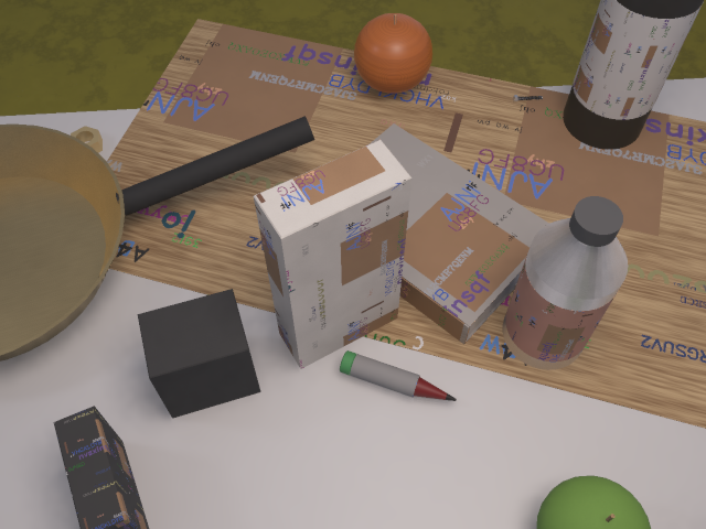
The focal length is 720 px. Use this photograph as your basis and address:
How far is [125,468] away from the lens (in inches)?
19.55

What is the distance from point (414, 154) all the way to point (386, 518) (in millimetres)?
311

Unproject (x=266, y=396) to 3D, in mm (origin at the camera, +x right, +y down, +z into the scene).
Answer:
(-66, 101, 553)

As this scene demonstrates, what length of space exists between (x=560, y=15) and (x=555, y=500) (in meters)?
1.529

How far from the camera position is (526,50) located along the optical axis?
5.490 feet

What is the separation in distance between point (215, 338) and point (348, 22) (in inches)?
54.58

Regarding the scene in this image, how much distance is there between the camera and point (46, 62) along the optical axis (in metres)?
1.655

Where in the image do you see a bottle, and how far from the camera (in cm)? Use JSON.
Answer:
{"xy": [566, 285], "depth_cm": 47.0}

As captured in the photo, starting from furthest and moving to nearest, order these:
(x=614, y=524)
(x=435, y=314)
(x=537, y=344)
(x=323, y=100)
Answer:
(x=323, y=100) → (x=435, y=314) → (x=537, y=344) → (x=614, y=524)

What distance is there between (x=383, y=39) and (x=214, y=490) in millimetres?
424

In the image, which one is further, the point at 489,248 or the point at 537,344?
the point at 489,248

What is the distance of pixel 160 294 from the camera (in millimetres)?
602

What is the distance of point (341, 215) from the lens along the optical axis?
429mm

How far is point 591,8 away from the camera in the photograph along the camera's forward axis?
175.4cm

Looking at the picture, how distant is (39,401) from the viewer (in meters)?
0.551

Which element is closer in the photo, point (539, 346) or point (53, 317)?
point (539, 346)

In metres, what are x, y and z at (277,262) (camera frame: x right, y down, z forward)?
(-0.048, -0.001, 0.456)

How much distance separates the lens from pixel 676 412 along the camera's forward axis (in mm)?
544

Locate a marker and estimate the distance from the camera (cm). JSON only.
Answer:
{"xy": [389, 377], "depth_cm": 54.3}

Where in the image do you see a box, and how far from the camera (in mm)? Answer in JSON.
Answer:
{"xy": [335, 249], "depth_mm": 455}
